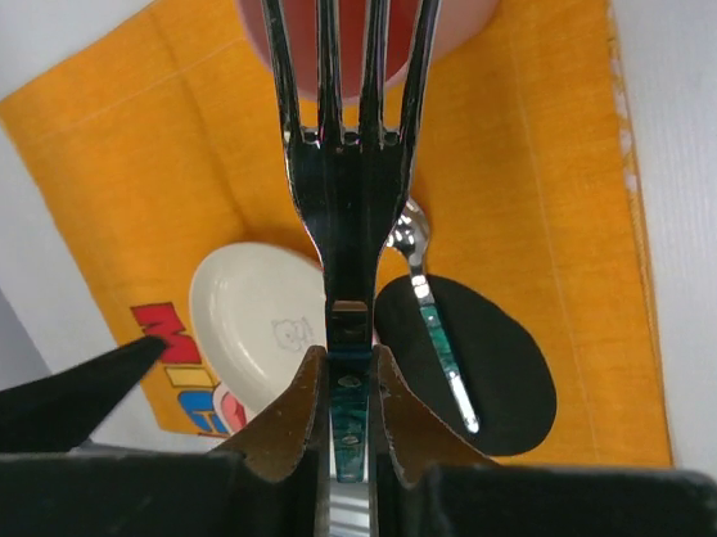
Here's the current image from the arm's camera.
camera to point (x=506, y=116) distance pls ~287 mm.
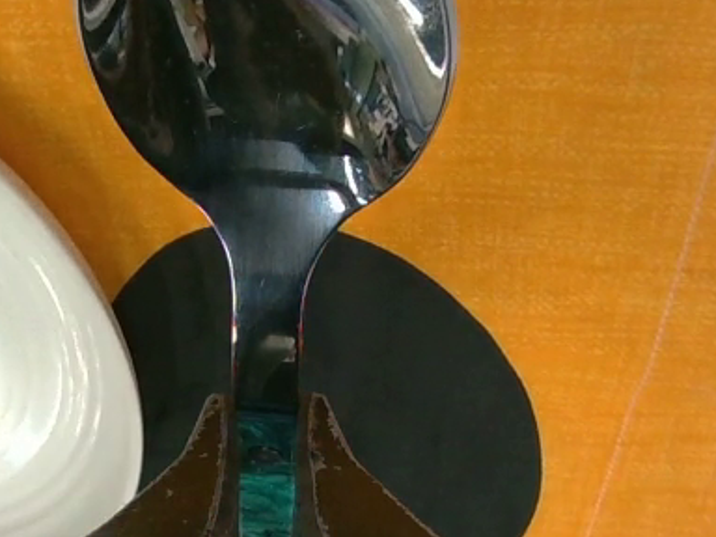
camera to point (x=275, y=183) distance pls ~117 mm.
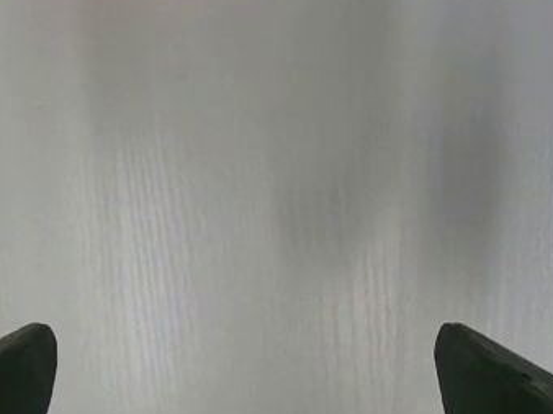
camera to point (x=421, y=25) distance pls ~219 mm.
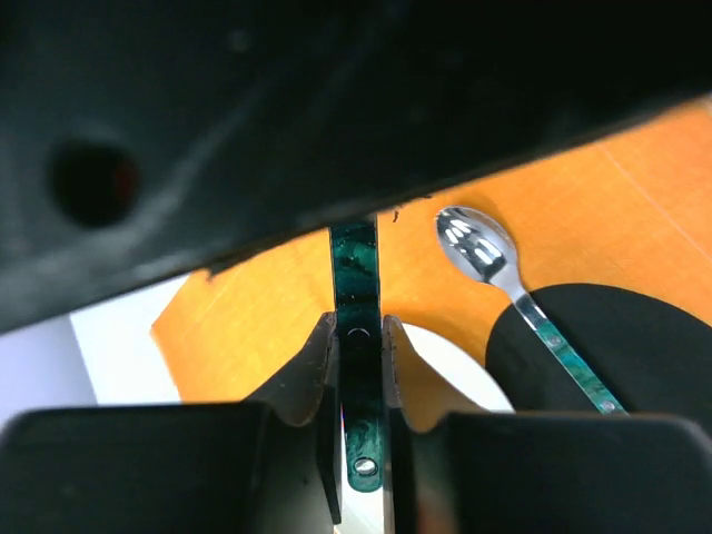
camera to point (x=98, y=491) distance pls ~30 mm.
